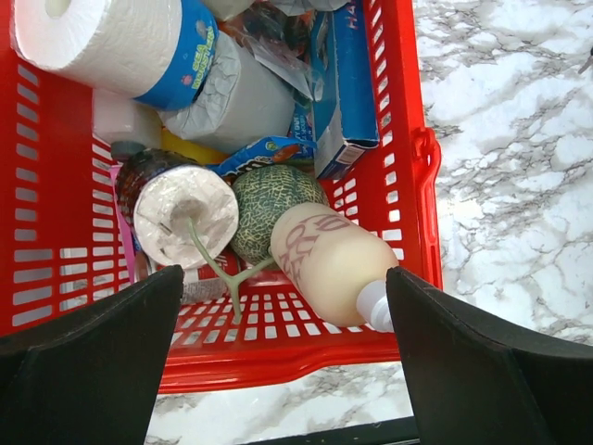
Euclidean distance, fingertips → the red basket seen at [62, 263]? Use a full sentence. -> The red basket seen at [62, 263] lies roughly 25.7 centimetres from the fingertips.
